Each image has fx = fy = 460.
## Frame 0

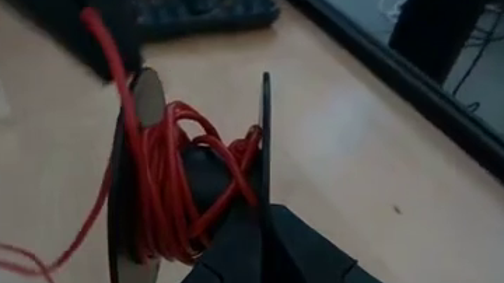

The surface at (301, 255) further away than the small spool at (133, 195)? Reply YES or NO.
NO
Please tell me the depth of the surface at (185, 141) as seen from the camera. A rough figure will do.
approx. 119 mm
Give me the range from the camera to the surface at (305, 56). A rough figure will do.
approx. 433 mm
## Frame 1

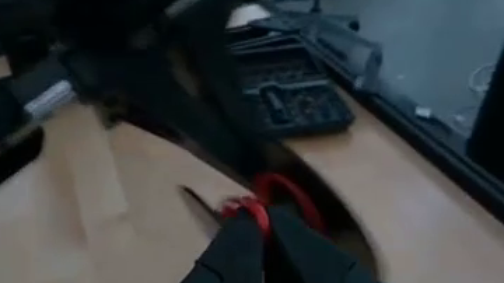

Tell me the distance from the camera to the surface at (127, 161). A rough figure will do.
approx. 482 mm
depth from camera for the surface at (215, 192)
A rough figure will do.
approx. 444 mm
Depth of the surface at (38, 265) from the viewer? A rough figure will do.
approx. 372 mm
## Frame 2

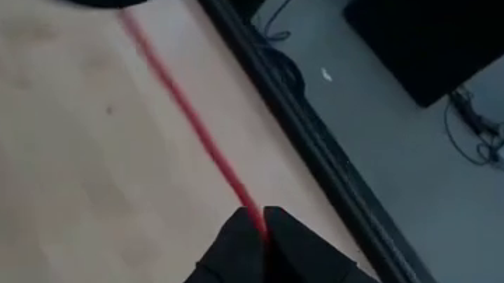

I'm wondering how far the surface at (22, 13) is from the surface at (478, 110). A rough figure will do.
approx. 2447 mm
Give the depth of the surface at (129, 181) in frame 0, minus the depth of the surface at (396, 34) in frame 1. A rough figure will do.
-2467 mm
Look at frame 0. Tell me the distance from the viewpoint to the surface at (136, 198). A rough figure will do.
approx. 108 mm
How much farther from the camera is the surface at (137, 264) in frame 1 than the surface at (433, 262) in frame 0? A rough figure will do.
83 mm
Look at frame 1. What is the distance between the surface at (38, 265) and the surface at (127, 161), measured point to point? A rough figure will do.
approx. 146 mm
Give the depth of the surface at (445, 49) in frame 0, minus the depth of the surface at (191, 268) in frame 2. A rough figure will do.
596 mm
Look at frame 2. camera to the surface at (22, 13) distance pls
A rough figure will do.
approx. 373 mm
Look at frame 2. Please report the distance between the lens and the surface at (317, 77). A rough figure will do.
approx. 1893 mm
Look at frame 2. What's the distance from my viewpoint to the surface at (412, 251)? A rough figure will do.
approx. 1666 mm
